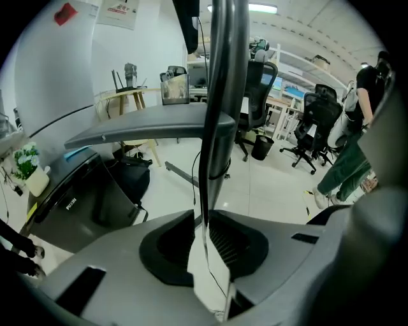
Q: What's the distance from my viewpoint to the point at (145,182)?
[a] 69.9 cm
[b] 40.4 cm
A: a
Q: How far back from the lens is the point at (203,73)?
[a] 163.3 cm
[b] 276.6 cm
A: a
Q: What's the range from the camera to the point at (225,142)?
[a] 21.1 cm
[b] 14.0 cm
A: a
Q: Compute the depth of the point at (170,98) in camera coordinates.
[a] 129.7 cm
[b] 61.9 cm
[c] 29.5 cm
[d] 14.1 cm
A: c
